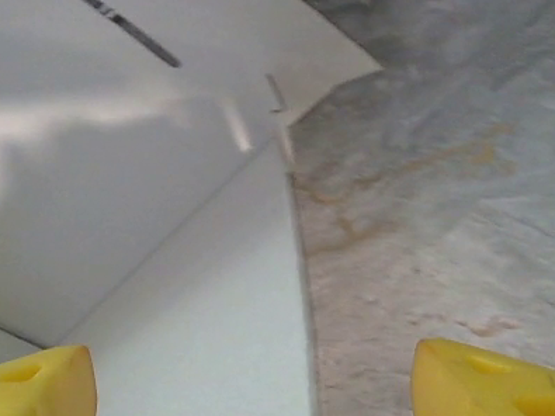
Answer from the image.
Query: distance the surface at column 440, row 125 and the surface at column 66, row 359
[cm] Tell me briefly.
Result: I'd say 12.3 centimeters.
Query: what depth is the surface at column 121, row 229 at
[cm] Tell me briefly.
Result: It's roughly 23.8 centimeters from the lens.
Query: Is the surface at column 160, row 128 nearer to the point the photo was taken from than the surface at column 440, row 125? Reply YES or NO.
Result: NO.
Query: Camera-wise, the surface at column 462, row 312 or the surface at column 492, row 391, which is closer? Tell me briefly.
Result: The surface at column 492, row 391 is nearer.
